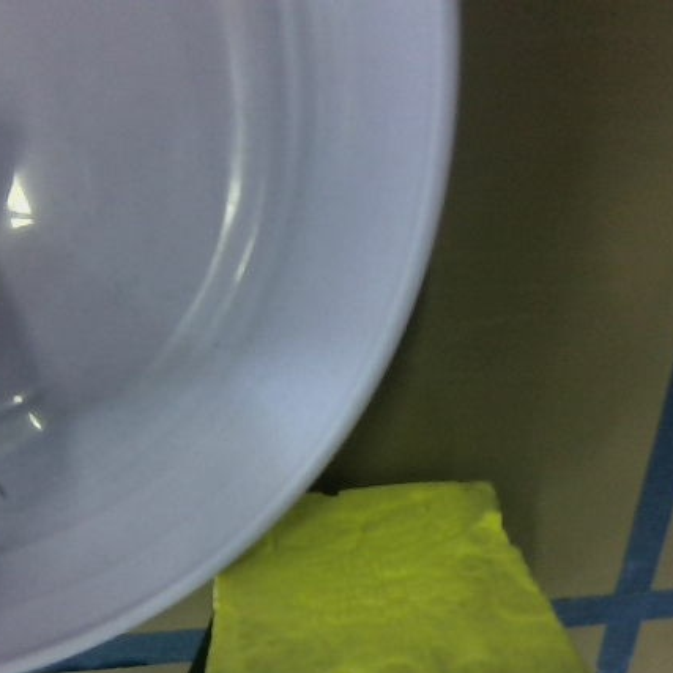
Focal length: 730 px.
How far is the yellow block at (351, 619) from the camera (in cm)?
12.2
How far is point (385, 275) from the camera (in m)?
0.115
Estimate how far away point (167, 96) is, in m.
0.121
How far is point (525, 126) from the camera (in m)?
0.135
